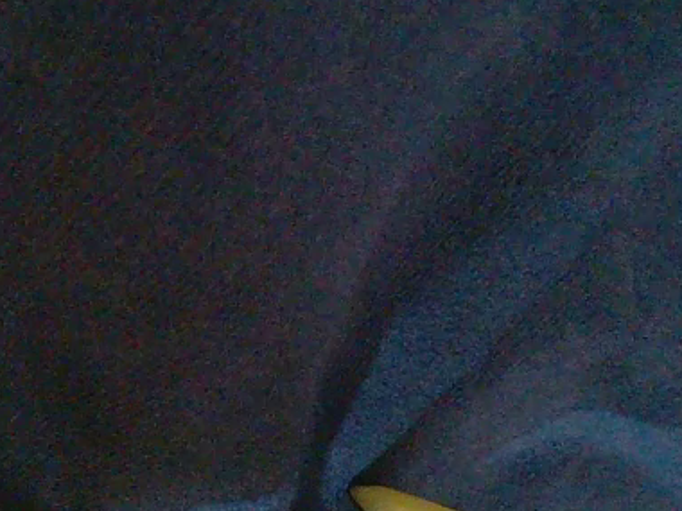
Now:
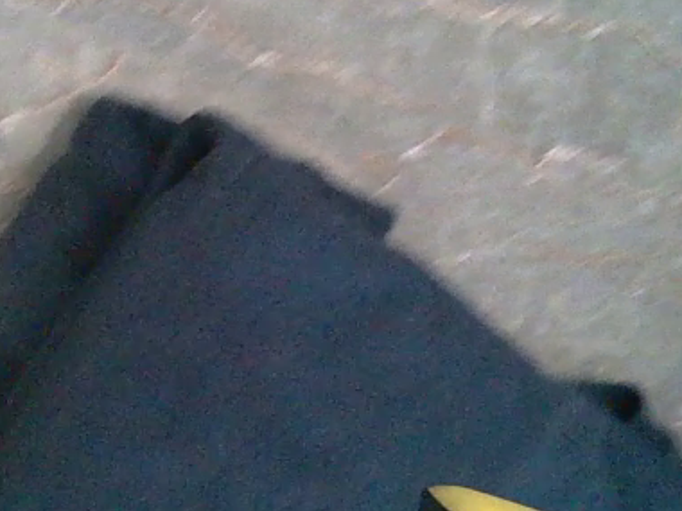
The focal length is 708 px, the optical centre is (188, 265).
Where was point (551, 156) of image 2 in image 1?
out of view
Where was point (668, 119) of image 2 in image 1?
out of view
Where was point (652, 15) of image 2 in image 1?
out of view
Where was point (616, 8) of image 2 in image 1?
out of view
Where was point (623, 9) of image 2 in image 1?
out of view
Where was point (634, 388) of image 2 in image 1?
out of view
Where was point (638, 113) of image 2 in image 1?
out of view
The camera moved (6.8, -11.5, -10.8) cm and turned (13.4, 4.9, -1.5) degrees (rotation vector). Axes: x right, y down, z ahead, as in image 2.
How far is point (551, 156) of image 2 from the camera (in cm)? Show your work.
Match in image 1: out of view, so can't triangulate
Depth ≈ 21.1 cm
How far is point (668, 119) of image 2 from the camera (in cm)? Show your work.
Match in image 1: out of view, so can't triangulate
Depth ≈ 22.4 cm
